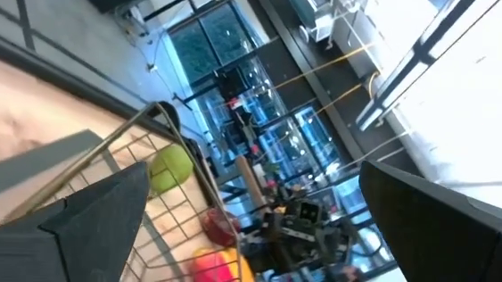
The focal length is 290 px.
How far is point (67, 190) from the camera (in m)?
0.307
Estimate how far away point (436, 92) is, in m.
2.860
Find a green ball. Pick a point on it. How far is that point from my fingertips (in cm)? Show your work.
Where the fingertips would meet: pixel (254, 174), depth ≈ 11.0 cm
Green ball: pixel (170, 169), depth ≈ 50.0 cm
Forward = object depth - fingertip depth = 50.0 - 11.0 = 39.0 cm
Right of the fingertips ≈ -10.9 cm
Down from the fingertips ≈ 5.9 cm
Total distance = √(forward² + right² + down²) = √(39.0² + (-10.9)² + 5.9²) = 40.9 cm
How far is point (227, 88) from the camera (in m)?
3.909
